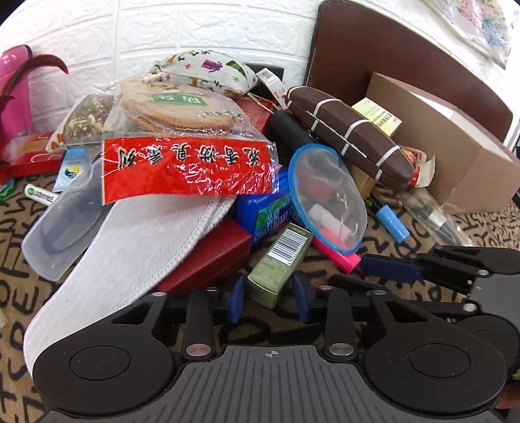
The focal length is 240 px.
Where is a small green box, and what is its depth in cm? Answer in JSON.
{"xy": [268, 278], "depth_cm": 14.8}
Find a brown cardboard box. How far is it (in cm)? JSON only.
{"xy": [461, 178], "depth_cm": 23.5}
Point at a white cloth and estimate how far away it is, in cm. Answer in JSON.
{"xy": [149, 234], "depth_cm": 13.7}
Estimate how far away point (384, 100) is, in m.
0.357
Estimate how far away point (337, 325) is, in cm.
7.3
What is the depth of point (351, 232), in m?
0.198
